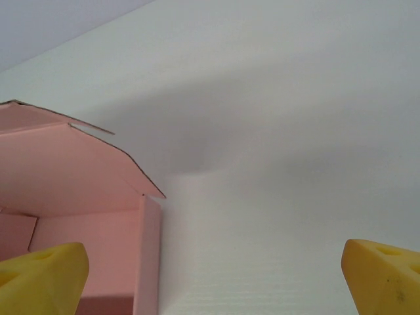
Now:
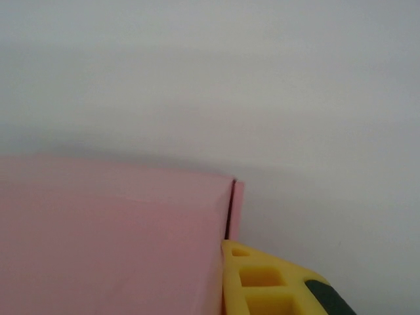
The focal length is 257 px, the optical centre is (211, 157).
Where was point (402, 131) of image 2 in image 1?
[279, 134]
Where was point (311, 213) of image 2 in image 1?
[211, 231]
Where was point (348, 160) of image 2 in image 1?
[237, 176]
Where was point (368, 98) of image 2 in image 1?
[253, 110]
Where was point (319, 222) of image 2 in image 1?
[217, 237]
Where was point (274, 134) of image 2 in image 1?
[183, 171]
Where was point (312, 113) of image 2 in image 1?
[210, 141]
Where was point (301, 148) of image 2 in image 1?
[203, 177]
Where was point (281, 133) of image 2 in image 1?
[187, 168]
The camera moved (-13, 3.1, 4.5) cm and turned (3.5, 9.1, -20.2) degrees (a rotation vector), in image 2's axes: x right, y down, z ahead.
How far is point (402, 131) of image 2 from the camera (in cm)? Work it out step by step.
Match in image 1: (279, 134)
Lens distortion: small
Without the rotation = (279, 134) rotated by (-3.5, -9.1, 20.2) degrees = (238, 167)
Disparity in x = 238 − 402 = -164 px
Pixels from centre = 238 − 211 = 27 px
Depth = (focal length × move right − pixels from centre × move ahead) ÷ disparity = (257 × (-13) − 27 × 4.5) ÷ (-164) = (-3341 − 121.5) ÷ (-164) = -3462.5 ÷ (-164) = 21.1 cm
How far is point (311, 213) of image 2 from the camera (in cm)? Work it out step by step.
Match in image 1: (211, 231)
Lens distortion: small
Without the rotation = (211, 231) rotated by (-3.5, -9.1, 20.2) degrees = (141, 238)
Disparity in x = 141 − 311 = -170 px
Pixels from centre = 141 − 211 = -70 px
Depth = (focal length × move right − pixels from centre × move ahead) ÷ disparity = (257 × (-13) − (-70) × 4.5) ÷ (-170) = (-3341 − (-315)) ÷ (-170) = -3026 ÷ (-170) = 17.8 cm
